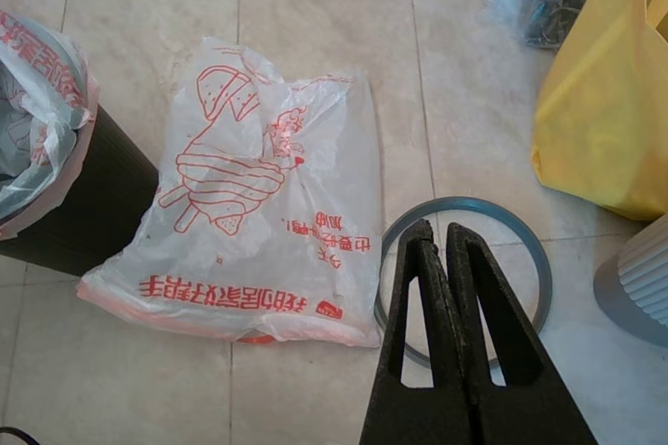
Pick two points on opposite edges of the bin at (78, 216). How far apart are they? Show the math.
Real size ≈ 18.4 cm
Edges: (38, 264), (137, 148)
Apparent size = √((137 - 38)² + (264 - 148)²) = 153 px
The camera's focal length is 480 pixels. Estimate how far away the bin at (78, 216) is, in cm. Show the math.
Distance = focal length · real size / apparent size = 480 · 18.4 / 153 = 57.7 cm
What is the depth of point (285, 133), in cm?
68.4
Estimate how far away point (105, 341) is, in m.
0.666
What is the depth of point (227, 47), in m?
0.688
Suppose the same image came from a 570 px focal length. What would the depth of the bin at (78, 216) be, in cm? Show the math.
Distance = focal length · real size / apparent size = 570 · 18.4 / 153 = 68.5 cm
